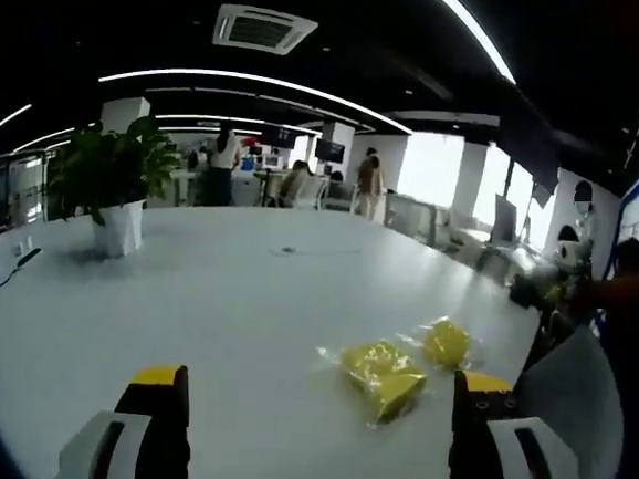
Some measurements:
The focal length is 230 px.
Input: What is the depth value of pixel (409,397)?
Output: about 8.4 in
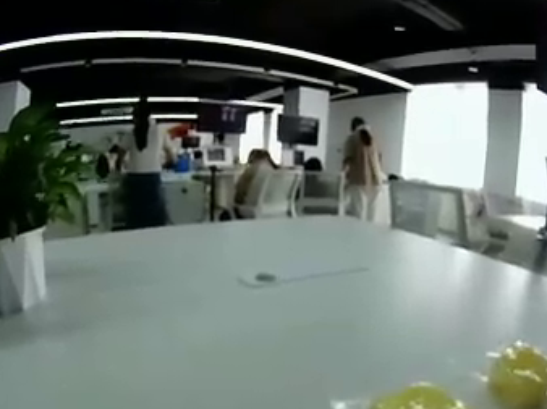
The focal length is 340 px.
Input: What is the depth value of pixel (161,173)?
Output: about 108.3 in
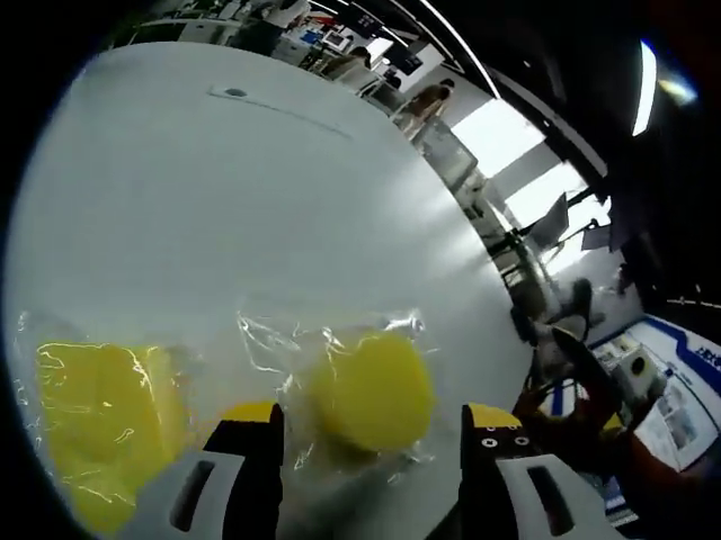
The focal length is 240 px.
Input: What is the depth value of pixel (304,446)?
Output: about 4.4 in
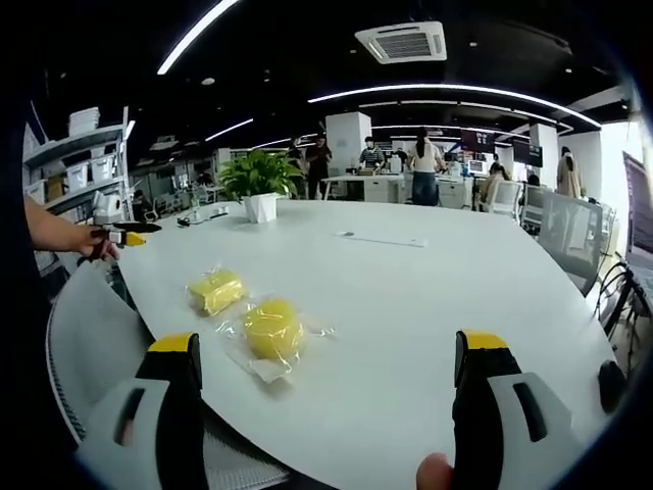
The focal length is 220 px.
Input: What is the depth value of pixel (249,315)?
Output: about 10.6 in
